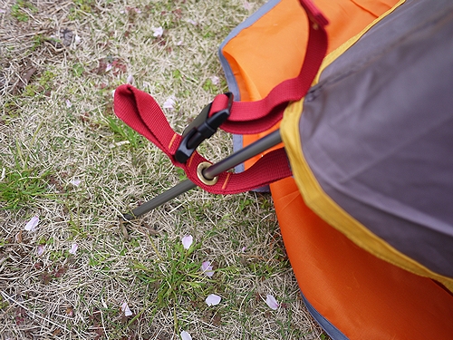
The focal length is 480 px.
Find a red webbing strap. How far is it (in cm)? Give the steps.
Position in the image: (170, 140)
Edges: (114, 104), (266, 184)
Span in the image = sqrt((266 - 114)**2 + (184 - 104)**2) = 172 px
Physical span ~ 12.9 cm
Depth = focal length * physical span / span in the image = 480 * 12.9 / 172 = 36.0 cm
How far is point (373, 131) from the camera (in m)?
0.292
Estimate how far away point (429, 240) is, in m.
0.309
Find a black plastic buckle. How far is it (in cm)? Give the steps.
Position in the image: (201, 130)
Edges: (175, 158), (232, 93)
Span in the image = sqrt((232 - 175)**2 + (158 - 93)**2) = 86 px
Physical span ~ 6.0 cm
Depth = focal length * physical span / span in the image = 480 * 6.0 / 86 = 33.5 cm
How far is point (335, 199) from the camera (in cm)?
29.0
